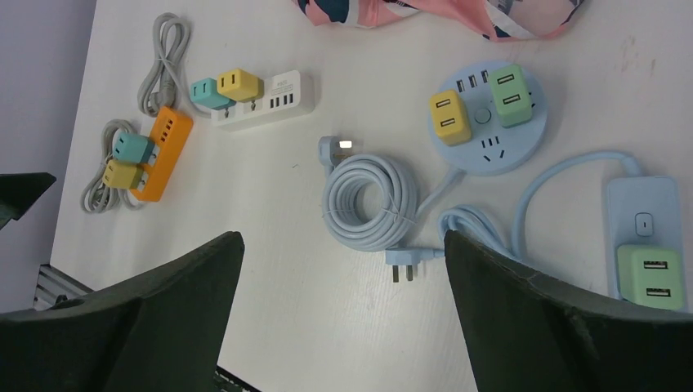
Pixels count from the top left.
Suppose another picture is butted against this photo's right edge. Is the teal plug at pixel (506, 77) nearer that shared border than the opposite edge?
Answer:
yes
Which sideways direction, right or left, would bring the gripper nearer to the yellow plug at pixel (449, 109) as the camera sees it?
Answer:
right
